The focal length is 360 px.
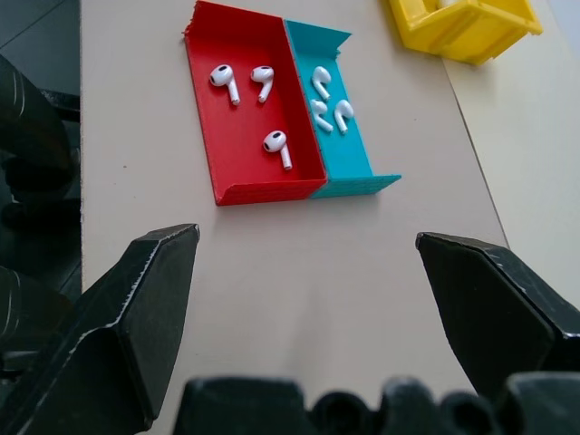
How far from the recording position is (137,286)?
63 millimetres

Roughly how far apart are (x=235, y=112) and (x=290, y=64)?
0.191 ft

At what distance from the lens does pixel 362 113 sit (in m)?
0.338

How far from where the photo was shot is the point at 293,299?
0.239 meters

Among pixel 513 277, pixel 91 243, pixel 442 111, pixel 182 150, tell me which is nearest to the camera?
pixel 513 277

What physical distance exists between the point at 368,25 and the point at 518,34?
0.189 m

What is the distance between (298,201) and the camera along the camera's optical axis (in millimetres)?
270

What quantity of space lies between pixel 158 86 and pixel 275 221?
5.04 inches

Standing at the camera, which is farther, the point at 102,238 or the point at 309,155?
the point at 309,155

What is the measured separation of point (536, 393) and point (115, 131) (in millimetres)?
245

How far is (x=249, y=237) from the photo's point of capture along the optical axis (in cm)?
24.3

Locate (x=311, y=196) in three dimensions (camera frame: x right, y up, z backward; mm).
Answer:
(19, 15, -270)

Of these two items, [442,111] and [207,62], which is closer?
[207,62]

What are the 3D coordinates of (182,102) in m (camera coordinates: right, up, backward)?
(-0.075, 0.082, -0.259)

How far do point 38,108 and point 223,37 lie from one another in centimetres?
33.6

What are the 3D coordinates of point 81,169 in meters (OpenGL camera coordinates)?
(-0.124, 0.028, -0.215)

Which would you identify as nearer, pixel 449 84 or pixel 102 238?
pixel 102 238

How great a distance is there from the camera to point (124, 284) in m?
0.063

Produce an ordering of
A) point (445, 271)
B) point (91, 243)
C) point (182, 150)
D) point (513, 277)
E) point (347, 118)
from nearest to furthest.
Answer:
point (513, 277), point (445, 271), point (91, 243), point (182, 150), point (347, 118)

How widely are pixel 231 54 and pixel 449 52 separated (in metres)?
0.289

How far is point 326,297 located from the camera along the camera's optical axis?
25.0 centimetres

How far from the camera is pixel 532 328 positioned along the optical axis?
0.201 feet

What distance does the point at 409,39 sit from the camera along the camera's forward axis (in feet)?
1.286
